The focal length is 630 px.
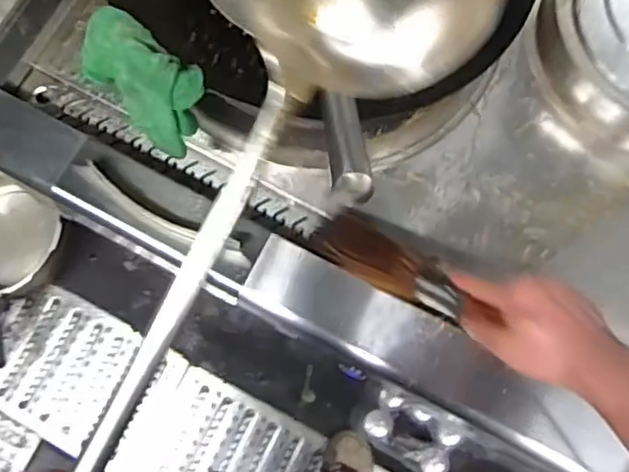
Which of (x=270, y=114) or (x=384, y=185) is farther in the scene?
(x=384, y=185)

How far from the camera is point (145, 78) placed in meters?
0.509

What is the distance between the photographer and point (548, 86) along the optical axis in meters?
0.828

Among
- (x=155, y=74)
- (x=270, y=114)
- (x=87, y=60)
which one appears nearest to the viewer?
(x=270, y=114)

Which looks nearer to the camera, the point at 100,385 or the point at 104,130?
the point at 104,130

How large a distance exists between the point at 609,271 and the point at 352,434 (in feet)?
2.726

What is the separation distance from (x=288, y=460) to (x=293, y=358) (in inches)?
8.90

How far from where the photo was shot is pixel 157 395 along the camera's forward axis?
1434 millimetres

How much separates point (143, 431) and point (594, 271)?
1.034 metres

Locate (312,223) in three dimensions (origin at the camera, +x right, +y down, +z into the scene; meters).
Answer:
(-0.005, -0.017, 0.762)

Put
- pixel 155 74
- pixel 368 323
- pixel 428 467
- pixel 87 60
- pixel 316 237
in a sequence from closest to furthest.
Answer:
pixel 155 74 → pixel 87 60 → pixel 316 237 → pixel 428 467 → pixel 368 323

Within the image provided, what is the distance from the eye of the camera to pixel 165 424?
1433 millimetres

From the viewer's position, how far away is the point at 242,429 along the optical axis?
146.9 cm

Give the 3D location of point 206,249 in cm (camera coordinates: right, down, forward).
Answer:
(-6.5, 0.7, 37.3)

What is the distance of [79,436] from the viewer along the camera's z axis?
1454 millimetres

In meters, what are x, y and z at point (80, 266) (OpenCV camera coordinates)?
(-0.591, 0.076, 1.549)

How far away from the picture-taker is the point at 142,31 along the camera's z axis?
52.0 cm

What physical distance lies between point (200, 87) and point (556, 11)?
49.7 centimetres

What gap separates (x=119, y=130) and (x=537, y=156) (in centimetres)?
52.7

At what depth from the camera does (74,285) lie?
153.1 centimetres

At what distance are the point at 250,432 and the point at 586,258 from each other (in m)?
0.930

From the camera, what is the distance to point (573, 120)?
833 mm
